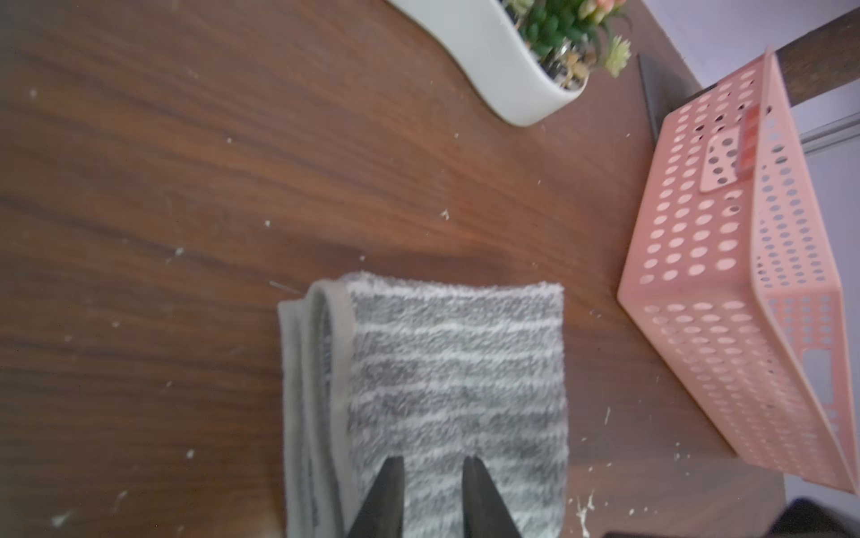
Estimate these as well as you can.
Compute the up-down displacement of the white succulent planter from the gripper's pointing axis in the gripper's frame. No need to be exact. Use a full sentence.

In gripper coordinates, the vertical delta from the gripper's pointing axis to the white succulent planter is 13cm up.

Quick one: is the white succulent planter leftward of the tool tip? (Y/N)

N

Give the horizontal offset in the image from the fingertips to the basket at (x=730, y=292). No need to be exact. Use a full sentence.

The TCP must translate sideways to align with the basket, by 18cm right.

How far forward must the end effector still travel before its fingertips come level with the white succulent planter? No need to be exact. Use a full sentence.

The white succulent planter lies ahead of the gripper tips, along the gripper axis, by 14cm.

Estimate the camera's range to the basket. No need to be exact. Use a full sentence.

The distance between the lens and the basket is 18cm.

